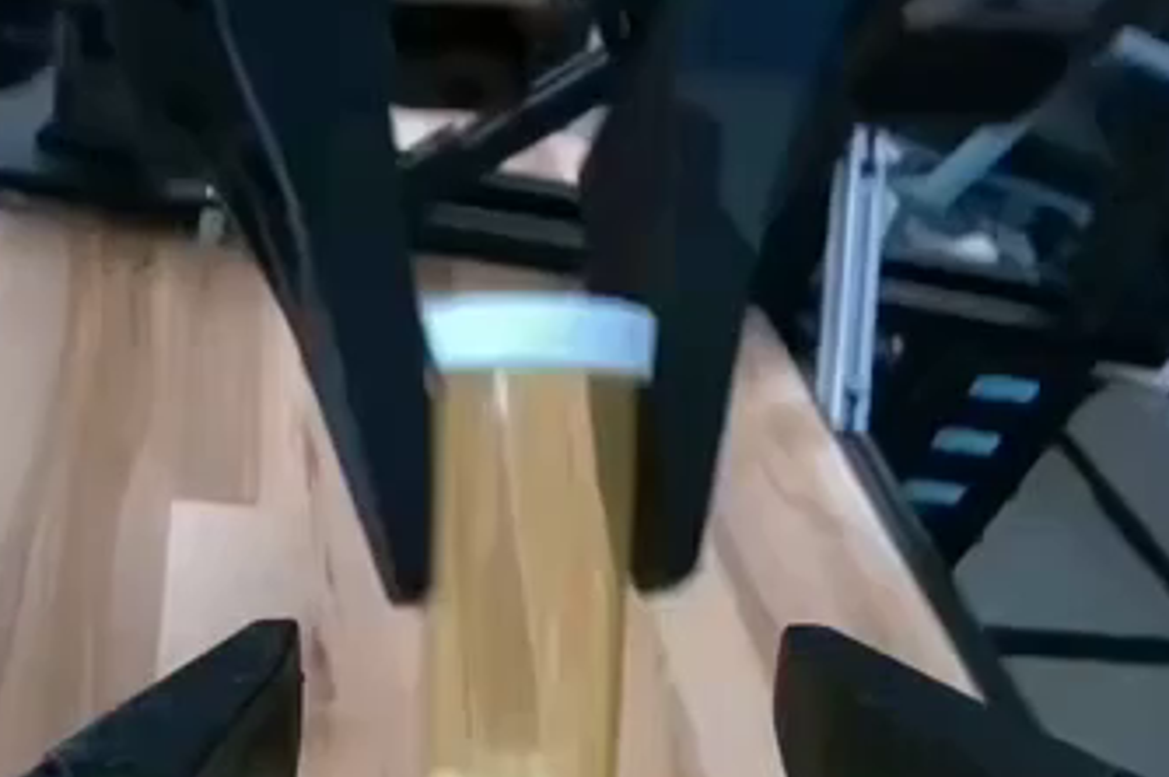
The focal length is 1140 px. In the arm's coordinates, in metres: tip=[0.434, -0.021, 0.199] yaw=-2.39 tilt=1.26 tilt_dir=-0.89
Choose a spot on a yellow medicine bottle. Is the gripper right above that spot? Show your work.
Yellow medicine bottle: at (523, 649)
Where the gripper would land: (523, 770)
Error right in the image ≈ -0.002 m
Error up in the image ≈ 0.009 m
Image right, in the arm's axes = (cos(yaw), sin(yaw)) = (cos(-2.39), sin(-2.39)) = (-0.731, -0.683)
Image up, in the arm's axes = (-sin(yaw), cos(yaw)) = (0.683, -0.731)
Move = error right × image right + error up × image up = -0.002 × (-0.731, -0.683) + 0.009 × (0.683, -0.731) = (0.008, -0.005) m
New position = tip + move = (0.434, -0.021) + (0.008, -0.005) = (0.442, -0.026) m
Length of the move = √(0.008² + (-0.005)²) = 0.009 m
Lined up (within 0.02 m)? 0.009 < 0.02, so yes
